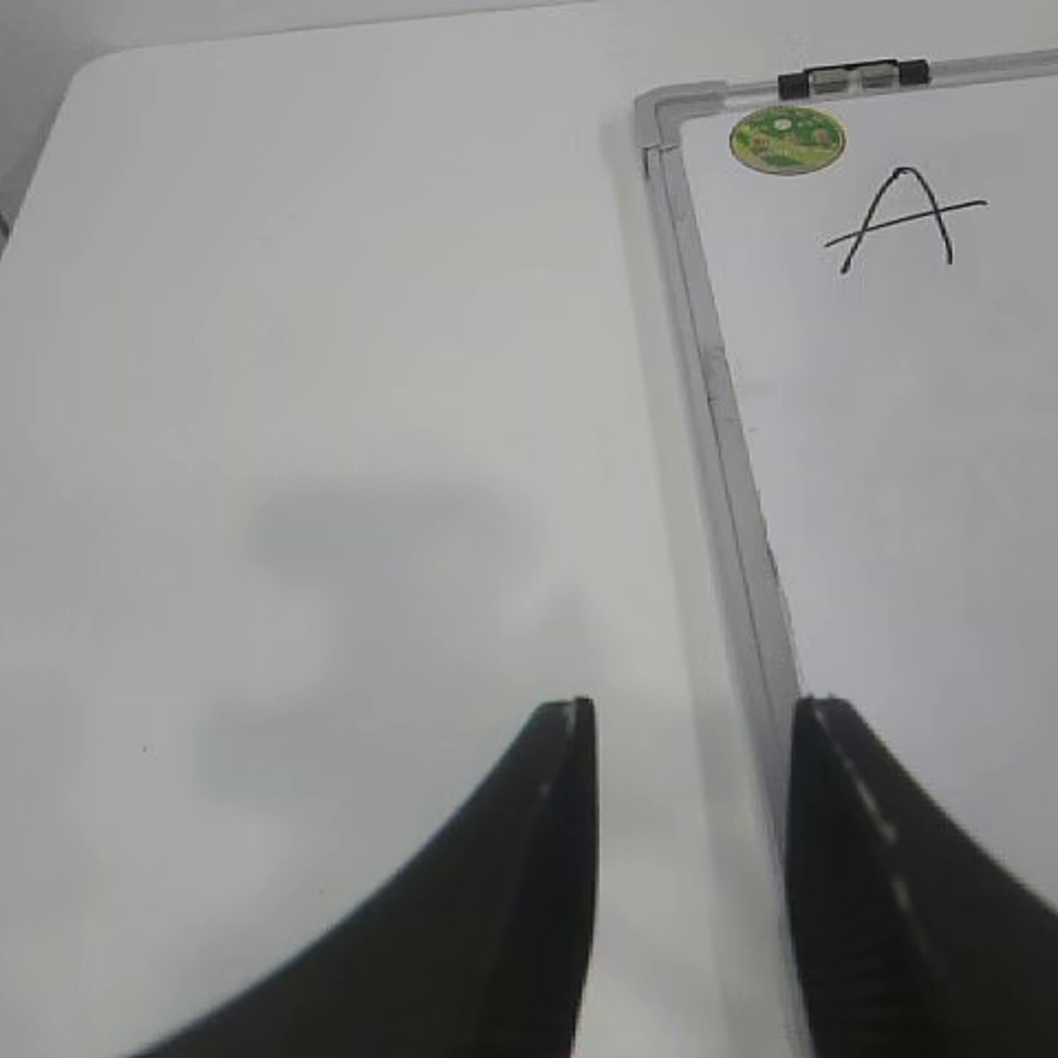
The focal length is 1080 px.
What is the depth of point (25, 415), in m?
0.441
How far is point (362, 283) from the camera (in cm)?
49.6
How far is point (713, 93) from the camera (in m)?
0.582
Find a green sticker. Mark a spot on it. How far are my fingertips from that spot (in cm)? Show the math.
Where the fingertips would meet: at (698, 791), depth ≈ 12.0 cm
Green sticker: at (787, 142), depth ≈ 55.4 cm
Forward = object depth - fingertip depth = 55.4 - 12.0 = 43.4 cm
Right of the fingertips ≈ 5.3 cm
Down from the fingertips ≈ -21.4 cm
Distance = √(forward² + right² + down²) = √(43.4² + 5.3² + (-21.4)²) = 48.7 cm
